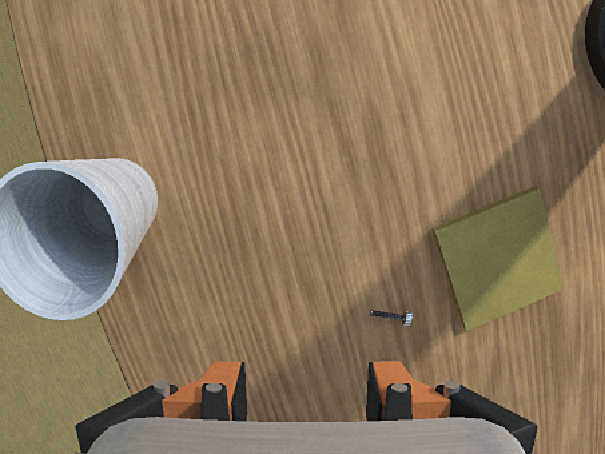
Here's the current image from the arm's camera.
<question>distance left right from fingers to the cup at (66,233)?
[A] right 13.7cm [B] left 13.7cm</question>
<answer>[B] left 13.7cm</answer>
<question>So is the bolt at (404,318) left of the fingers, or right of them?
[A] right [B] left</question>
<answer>[A] right</answer>
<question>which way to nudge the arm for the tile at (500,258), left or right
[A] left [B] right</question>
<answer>[B] right</answer>
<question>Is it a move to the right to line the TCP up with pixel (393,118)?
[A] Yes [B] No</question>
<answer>[A] Yes</answer>
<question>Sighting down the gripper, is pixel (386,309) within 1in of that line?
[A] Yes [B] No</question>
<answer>[B] No</answer>
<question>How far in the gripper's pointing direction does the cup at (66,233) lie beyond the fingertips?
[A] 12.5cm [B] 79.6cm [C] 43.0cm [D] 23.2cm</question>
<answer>[A] 12.5cm</answer>
